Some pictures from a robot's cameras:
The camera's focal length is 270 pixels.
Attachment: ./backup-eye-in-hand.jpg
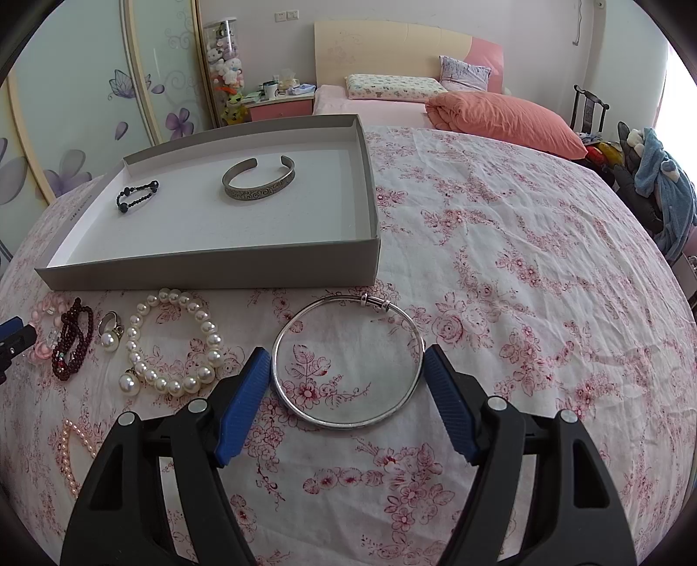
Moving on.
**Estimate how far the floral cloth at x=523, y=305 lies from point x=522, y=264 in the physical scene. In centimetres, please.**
3.6 cm.

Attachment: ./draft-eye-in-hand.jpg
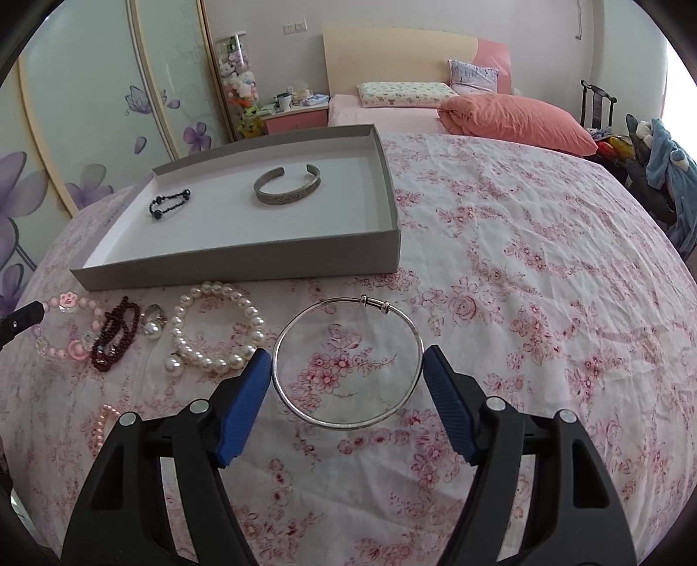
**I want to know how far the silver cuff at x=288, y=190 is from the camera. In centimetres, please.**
24.6 cm.

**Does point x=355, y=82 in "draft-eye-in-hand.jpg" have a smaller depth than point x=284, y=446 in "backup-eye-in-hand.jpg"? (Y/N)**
N.

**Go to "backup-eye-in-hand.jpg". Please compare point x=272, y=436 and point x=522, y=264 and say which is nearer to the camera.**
Point x=272, y=436.

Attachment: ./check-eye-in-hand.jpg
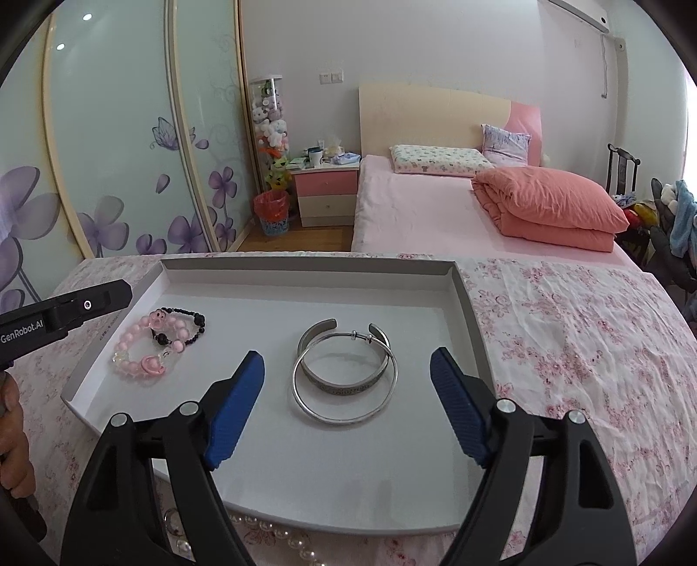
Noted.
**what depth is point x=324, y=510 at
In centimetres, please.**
10.9 cm.

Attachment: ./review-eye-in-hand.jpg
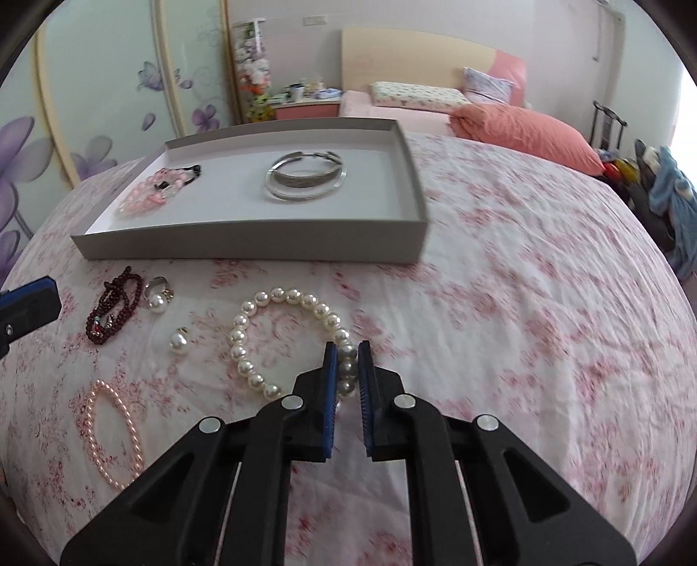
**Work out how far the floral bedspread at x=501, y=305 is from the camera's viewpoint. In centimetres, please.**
14.5 cm.

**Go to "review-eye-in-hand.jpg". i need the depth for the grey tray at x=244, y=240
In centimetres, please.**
15.4 cm.

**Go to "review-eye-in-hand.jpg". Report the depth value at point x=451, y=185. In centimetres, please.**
23.4 cm.

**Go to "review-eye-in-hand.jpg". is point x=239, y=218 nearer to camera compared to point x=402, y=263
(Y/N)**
N.

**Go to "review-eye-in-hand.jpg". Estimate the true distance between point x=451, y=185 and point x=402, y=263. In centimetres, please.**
12.6 cm.

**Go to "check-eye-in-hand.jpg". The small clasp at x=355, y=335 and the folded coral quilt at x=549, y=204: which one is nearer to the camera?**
The small clasp.

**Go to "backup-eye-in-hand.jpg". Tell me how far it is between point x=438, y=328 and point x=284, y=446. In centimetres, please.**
9.3 cm.

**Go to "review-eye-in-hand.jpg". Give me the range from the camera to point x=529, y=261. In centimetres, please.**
16.9 cm.

